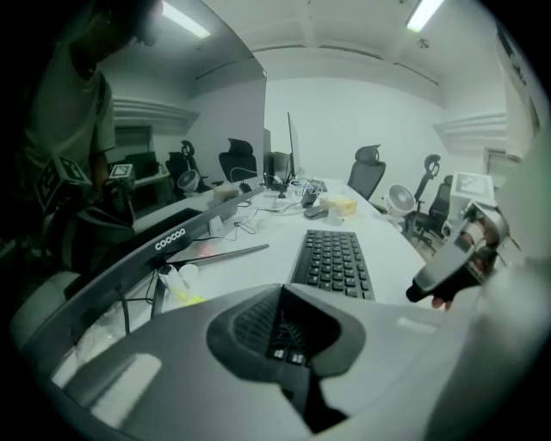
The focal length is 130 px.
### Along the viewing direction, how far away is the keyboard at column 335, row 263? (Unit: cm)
21.8 cm, roughly.

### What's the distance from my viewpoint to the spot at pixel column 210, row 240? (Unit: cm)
Close to 29.5 cm.

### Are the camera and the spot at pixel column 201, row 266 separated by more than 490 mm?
no

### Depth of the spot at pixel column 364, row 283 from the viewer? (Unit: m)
It's 0.167 m away.

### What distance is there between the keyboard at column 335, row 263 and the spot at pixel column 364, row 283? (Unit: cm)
Approximately 6.2 cm.

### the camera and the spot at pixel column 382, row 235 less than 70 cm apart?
yes

